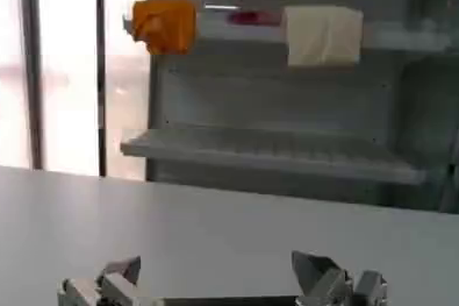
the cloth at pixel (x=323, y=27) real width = 19.5 centimetres
